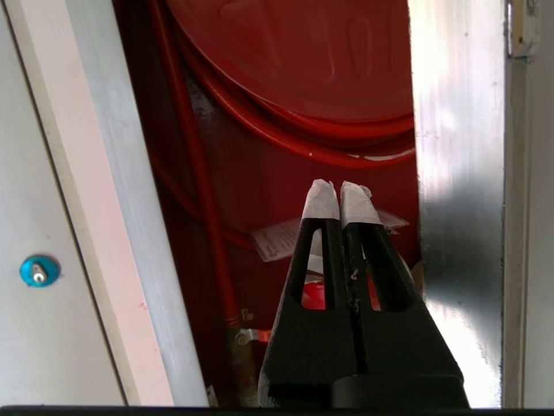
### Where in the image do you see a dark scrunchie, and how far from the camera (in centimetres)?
dark scrunchie not found

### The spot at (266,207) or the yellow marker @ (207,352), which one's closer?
can't see any yellow marker

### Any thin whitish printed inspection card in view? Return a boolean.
true

